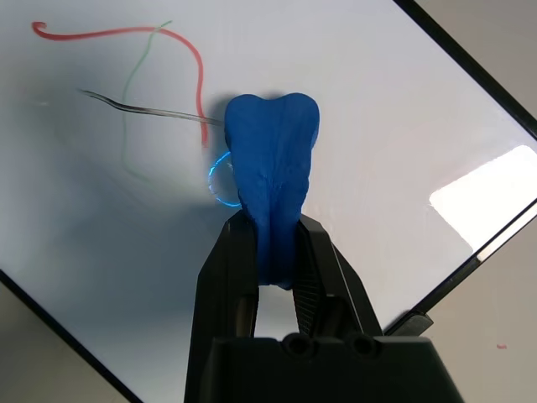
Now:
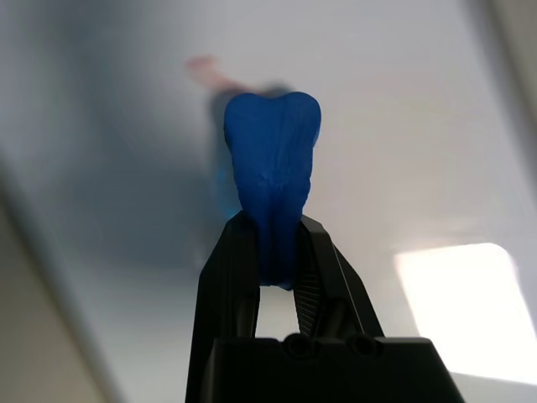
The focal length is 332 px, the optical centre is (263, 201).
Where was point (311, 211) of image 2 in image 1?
hidden
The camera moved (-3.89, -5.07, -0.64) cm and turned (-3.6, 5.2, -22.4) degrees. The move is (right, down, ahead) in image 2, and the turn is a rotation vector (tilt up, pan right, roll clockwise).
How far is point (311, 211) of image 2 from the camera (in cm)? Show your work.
Same point in image 1: hidden, so can't triangulate
Depth ≈ 15.9 cm
